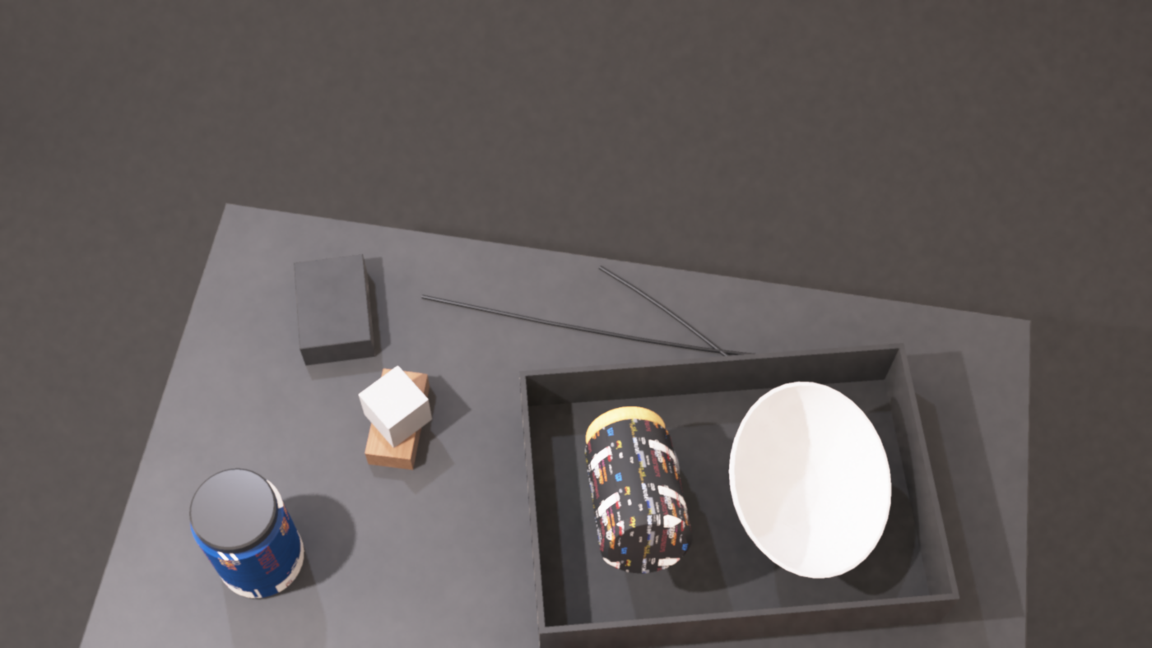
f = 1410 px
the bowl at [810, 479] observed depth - 4 ft
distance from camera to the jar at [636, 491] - 4 ft
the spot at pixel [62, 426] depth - 7 ft
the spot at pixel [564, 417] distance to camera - 5 ft
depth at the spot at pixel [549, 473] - 5 ft
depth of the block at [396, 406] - 4 ft
